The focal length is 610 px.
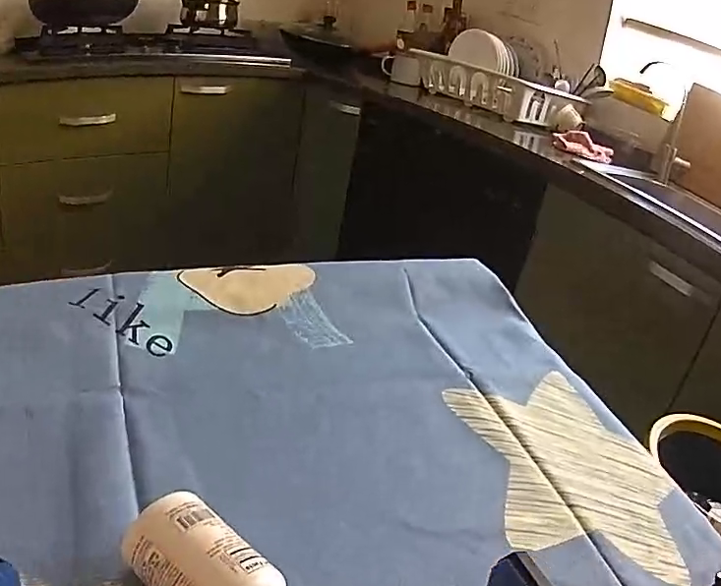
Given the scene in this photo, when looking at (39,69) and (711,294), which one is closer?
(711,294)

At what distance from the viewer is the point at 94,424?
33.6 cm

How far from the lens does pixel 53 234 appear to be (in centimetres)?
145.7

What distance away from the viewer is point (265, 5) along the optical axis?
6.695 ft

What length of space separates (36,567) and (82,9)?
5.206 ft

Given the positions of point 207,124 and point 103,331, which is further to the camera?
point 207,124

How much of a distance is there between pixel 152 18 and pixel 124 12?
1.134ft

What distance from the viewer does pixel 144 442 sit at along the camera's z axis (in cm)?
33.3

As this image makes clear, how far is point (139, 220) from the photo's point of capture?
5.237 ft

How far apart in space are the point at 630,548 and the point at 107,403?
13.99 inches

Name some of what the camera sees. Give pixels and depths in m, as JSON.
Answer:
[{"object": "white plastic bottle", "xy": [213, 576], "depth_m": 0.216}, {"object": "blue tablecloth", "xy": [253, 424], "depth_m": 0.373}]

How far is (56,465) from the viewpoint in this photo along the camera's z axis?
0.298m

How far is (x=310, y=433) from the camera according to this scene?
377 mm

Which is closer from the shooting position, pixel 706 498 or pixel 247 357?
pixel 247 357

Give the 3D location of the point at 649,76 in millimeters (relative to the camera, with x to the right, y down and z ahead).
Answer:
(802, -612, 1450)

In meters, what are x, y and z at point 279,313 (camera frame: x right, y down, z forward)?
(-0.065, 0.016, 0.485)

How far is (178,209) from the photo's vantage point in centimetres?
165.2

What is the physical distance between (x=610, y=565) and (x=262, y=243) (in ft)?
5.408
